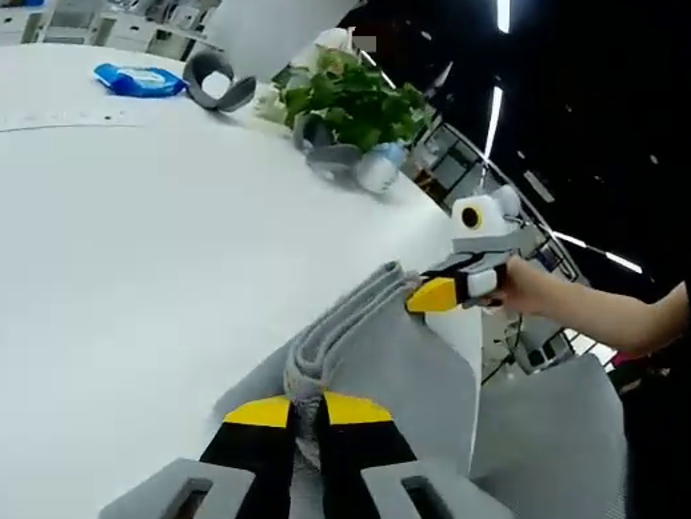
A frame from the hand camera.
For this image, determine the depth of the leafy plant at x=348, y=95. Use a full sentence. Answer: From the viewpoint of this photo, the leafy plant at x=348, y=95 is 0.560 meters away.
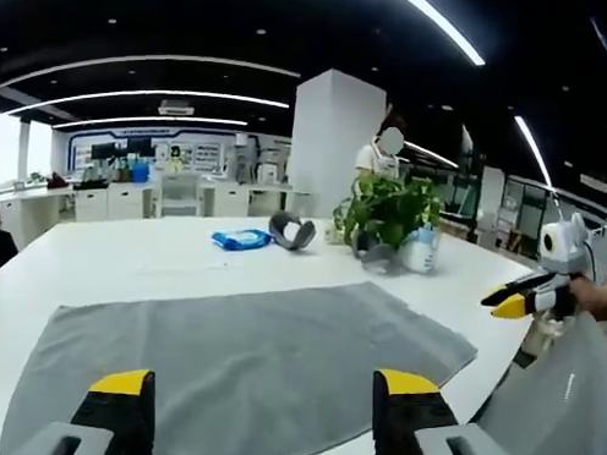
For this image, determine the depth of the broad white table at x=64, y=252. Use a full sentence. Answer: From the viewpoint of this photo, the broad white table at x=64, y=252 is 0.516 meters away.
